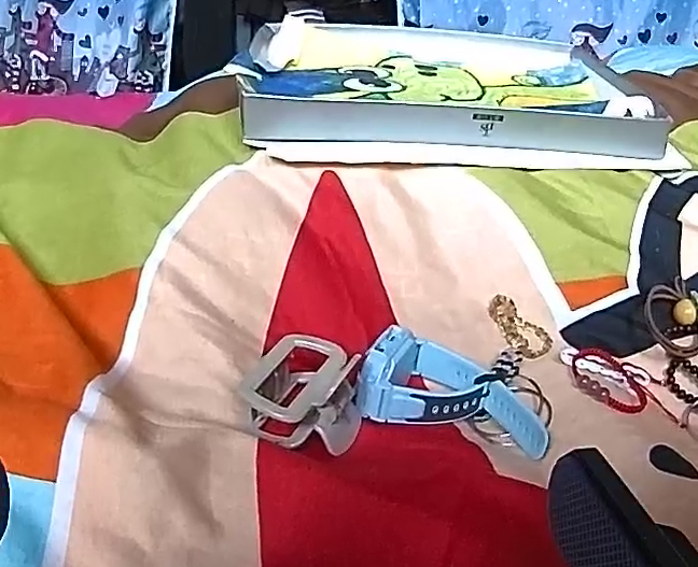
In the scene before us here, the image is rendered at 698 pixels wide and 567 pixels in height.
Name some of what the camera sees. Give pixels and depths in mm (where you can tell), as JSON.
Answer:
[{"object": "blue watch", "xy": [426, 392]}, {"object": "white tray", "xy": [458, 131], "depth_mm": 472}, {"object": "pale grey watch", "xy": [302, 392], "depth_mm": 320}]

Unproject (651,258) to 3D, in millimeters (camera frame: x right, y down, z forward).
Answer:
(211, -16, 427)

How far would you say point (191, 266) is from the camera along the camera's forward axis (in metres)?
0.390

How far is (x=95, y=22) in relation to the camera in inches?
45.15

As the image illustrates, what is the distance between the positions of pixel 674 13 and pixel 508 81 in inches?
26.68

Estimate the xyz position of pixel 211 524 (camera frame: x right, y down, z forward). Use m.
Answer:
(-0.051, 0.093, 0.238)

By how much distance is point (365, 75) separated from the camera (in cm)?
61.2

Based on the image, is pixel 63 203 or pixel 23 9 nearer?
pixel 63 203

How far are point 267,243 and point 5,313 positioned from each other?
16.7 cm

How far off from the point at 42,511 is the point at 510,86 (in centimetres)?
56.0

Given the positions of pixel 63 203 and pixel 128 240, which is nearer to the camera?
pixel 128 240

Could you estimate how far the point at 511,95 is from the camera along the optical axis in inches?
23.33

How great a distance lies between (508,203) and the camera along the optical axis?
0.450 meters

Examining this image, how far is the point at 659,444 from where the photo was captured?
29.2 cm

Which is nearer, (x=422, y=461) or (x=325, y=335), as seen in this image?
(x=422, y=461)

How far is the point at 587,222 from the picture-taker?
0.443 metres

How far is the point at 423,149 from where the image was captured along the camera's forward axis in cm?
47.6

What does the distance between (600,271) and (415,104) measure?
17.4cm
